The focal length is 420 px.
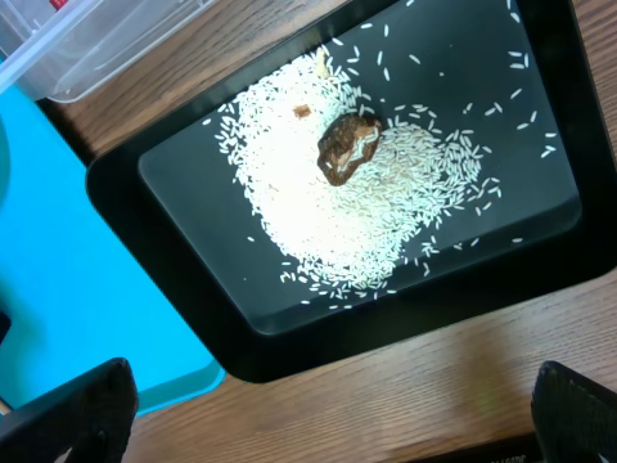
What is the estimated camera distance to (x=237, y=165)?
27.0cm

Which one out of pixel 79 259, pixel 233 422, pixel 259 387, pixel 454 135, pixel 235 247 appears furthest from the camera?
pixel 233 422

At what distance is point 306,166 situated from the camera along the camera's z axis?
0.261 m

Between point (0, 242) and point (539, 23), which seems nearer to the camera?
point (539, 23)

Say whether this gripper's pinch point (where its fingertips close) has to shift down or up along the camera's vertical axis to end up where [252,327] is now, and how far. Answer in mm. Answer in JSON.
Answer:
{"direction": "down", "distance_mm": 40}

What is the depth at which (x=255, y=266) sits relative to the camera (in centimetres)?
30.4

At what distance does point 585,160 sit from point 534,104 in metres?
0.041

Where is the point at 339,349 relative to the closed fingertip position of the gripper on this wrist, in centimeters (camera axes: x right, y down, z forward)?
(1.7, 4.8, 19.8)

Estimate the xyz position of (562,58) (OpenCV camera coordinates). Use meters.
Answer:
(0.125, -0.085, 0.196)

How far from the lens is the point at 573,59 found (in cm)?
18.6

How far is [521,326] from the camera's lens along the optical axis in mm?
290

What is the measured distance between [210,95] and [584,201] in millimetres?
231

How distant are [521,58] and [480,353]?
20.7 centimetres

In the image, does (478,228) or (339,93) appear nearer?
(339,93)

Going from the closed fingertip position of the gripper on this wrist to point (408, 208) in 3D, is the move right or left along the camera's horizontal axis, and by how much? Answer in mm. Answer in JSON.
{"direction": "right", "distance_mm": 58}

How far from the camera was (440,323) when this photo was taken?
0.858ft

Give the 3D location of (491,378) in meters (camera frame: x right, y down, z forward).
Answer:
(0.143, 0.115, 0.317)

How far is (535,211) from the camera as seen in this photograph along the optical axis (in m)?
0.248

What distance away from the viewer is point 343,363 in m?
0.336

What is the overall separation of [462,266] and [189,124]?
7.83 inches

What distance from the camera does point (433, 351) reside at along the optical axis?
314mm

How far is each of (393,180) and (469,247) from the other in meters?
0.068

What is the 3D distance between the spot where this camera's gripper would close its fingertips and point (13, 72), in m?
0.166

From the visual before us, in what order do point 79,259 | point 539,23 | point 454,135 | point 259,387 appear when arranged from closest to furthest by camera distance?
point 539,23, point 454,135, point 79,259, point 259,387

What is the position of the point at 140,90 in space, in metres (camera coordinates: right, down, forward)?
(-0.104, -0.087, 0.263)

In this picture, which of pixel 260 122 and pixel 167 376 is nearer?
pixel 260 122

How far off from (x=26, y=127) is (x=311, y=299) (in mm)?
226
